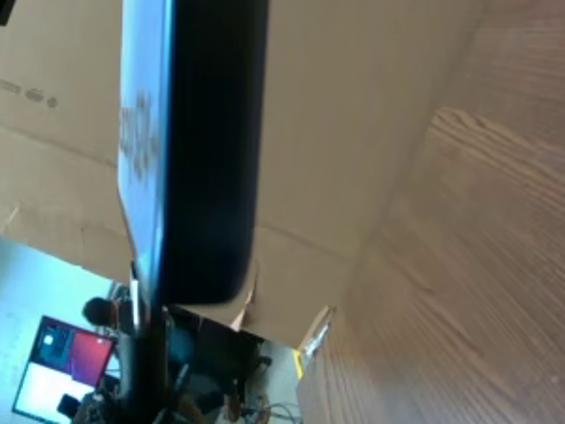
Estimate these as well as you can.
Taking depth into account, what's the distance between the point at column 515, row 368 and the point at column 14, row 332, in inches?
Looks like 171.7 in.
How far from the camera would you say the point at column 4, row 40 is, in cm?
Estimated at 75.3 cm.
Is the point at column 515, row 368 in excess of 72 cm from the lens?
no
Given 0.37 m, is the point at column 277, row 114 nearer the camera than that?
no
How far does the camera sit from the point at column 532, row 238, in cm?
I'd estimate 51.3 cm.
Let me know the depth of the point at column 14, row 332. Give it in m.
4.209 m or so.
